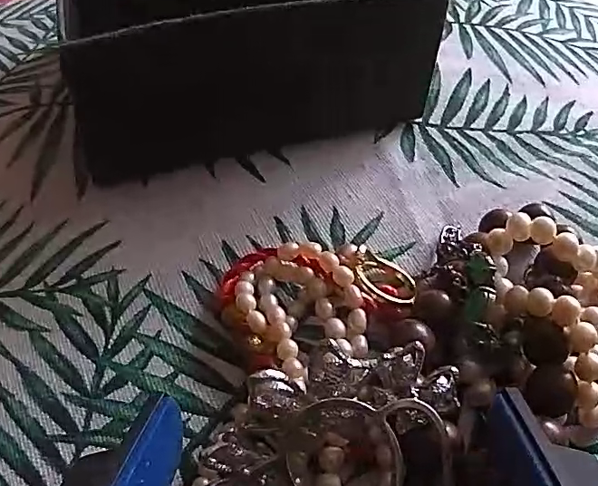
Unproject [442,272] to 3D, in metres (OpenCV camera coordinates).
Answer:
(0.039, 0.008, 0.146)

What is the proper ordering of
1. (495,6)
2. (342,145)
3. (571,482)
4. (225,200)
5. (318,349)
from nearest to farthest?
(571,482) → (318,349) → (225,200) → (342,145) → (495,6)

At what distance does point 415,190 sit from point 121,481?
5.35 inches

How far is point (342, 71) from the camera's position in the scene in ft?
0.587

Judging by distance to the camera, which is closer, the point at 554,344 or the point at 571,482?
the point at 571,482

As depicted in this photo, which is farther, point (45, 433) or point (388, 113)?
point (388, 113)

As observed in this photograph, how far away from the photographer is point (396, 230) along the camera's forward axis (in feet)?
0.569

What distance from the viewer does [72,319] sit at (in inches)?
5.79

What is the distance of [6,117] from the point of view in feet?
0.685

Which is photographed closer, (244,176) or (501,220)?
(501,220)

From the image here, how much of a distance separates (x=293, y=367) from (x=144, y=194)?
0.084m

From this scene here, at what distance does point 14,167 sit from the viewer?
7.43 inches

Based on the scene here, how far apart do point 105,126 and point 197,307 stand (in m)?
0.063

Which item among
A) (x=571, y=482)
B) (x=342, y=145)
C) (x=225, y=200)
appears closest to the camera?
(x=571, y=482)

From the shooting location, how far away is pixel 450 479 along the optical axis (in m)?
0.117

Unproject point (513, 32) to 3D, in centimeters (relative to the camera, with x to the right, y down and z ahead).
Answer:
(11.6, -11.7, 27.5)

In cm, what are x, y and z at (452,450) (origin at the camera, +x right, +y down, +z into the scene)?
(3.4, 4.6, 11.5)

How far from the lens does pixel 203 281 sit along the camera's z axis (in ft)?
0.518

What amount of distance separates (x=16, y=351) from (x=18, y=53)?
0.176m

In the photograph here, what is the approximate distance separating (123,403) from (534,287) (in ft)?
0.361

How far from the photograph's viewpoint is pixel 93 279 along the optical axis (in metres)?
0.156

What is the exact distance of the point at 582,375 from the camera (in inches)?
4.74

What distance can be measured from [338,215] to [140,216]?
6.3cm
